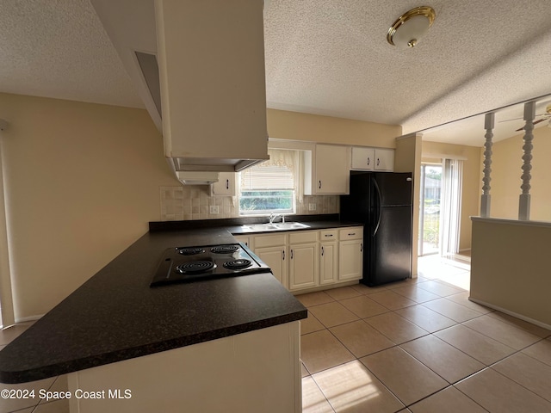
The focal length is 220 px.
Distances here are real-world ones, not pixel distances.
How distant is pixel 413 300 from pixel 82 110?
4.36 m

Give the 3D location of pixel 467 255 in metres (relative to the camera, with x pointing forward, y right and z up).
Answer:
(4.61, 4.01, -1.04)

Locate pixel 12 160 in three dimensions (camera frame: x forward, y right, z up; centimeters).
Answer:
(217, -260, 46)

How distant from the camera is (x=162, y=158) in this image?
2.65 metres

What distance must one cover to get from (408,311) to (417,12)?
2.77 meters

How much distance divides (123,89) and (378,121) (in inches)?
132

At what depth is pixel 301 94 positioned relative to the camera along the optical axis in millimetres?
2615

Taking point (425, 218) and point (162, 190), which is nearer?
point (162, 190)

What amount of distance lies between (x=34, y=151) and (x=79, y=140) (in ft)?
1.29

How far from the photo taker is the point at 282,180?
3.28 meters

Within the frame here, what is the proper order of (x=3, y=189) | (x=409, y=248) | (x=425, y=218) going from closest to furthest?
(x=3, y=189)
(x=409, y=248)
(x=425, y=218)

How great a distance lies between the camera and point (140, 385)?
0.66 m

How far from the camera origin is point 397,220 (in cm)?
314

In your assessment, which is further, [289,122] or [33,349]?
[289,122]

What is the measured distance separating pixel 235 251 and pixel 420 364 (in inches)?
65.4

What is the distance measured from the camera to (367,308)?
2.52 metres

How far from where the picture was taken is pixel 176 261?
1.38 meters

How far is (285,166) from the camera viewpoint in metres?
3.25

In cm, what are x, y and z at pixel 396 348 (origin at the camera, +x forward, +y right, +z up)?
(185, 102, -120)

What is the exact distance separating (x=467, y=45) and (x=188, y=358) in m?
3.10

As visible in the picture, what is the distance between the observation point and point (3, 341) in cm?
199

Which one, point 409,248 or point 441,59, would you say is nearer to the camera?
point 441,59

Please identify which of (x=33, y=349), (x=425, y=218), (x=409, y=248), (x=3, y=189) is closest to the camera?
(x=33, y=349)
